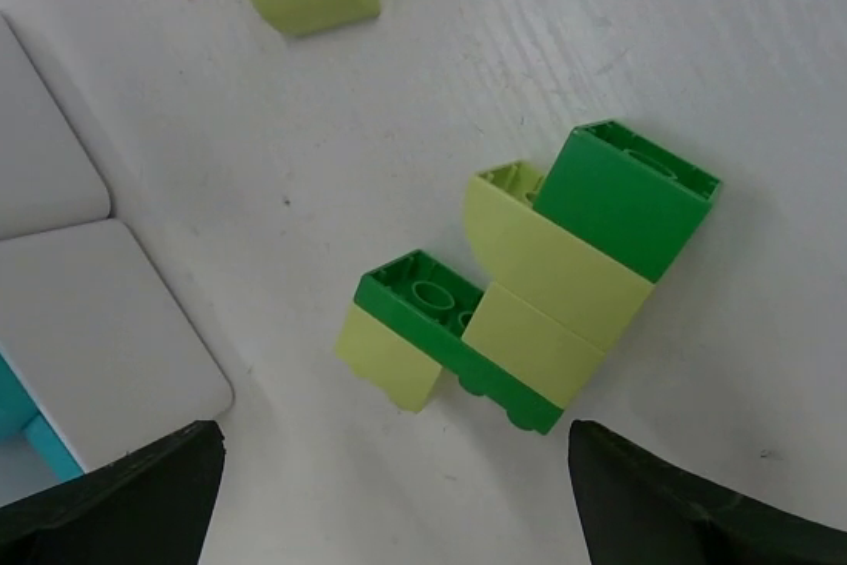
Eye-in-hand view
In a mirrored copy of the camera image, which side of the yellow-green brick at x=381, y=357 would the green brick at x=627, y=196 appear on: left or right?
left
If this photo were rotated 90 degrees clockwise, would the pale yellow-green lego at x=558, y=273 end up nearer the bottom or top?
bottom
If a scanner read the photo column by column starting from the right, which would it reach first: the green brick at x=627, y=196 or the yellow-green brick at x=381, y=357?
the green brick
